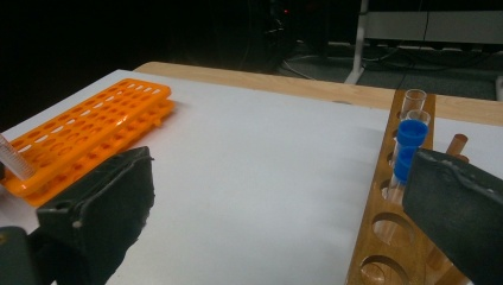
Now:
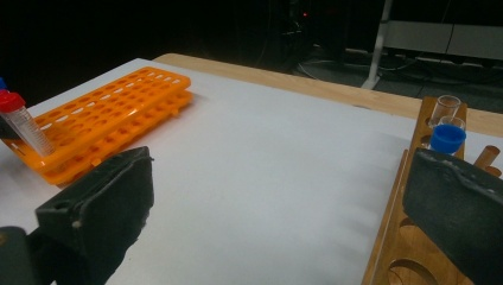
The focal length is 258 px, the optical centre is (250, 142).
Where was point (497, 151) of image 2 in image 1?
[465, 139]
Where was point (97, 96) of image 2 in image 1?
[77, 113]
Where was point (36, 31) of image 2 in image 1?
[11, 48]
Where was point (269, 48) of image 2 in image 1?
[253, 47]
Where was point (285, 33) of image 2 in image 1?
[267, 32]
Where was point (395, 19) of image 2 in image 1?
[374, 10]
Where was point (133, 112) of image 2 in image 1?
[115, 125]
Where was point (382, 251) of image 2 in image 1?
[356, 248]
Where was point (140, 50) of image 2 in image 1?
[121, 61]
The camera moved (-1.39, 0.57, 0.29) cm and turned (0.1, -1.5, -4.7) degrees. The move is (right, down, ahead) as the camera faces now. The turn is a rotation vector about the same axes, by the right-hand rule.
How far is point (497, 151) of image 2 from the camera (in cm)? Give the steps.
Match in image 1: (465, 139)
Lens distortion: small
Without the rotation = (465, 139) rotated by (-0.1, 1.5, 4.7) degrees = (476, 158)
Disparity in x = 476 - 497 = -21 px
Pixels from centre = 476 - 250 = 226 px
Depth = (focal length * move right - pixels from centre * move ahead) / disparity = (258 * (-1.39) - 226 * 0.29) / (-21) = (-358.62 - 65.54) / (-21) = -424.16 / (-21) = 20.2 cm
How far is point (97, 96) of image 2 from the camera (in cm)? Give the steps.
Match in image 1: (77, 113)
Lens distortion: small
Without the rotation = (77, 113) rotated by (-0.1, 1.5, 4.7) degrees = (90, 100)
Disparity in x = 90 - 97 = -7 px, too small to triangulate
Estimated depth: about 40.4 cm
